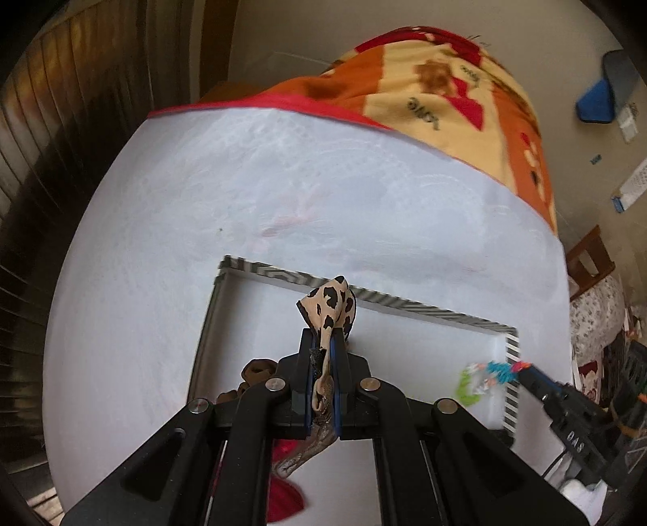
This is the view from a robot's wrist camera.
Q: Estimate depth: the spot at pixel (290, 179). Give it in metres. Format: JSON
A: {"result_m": 0.213}
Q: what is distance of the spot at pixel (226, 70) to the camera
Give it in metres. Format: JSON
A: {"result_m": 0.417}
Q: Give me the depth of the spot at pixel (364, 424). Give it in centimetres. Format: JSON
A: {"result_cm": 6.5}
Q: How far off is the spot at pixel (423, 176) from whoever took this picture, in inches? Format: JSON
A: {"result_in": 9.5}
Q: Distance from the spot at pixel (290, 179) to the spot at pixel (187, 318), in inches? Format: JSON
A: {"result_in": 5.8}
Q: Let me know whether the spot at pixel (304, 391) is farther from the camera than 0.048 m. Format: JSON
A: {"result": true}
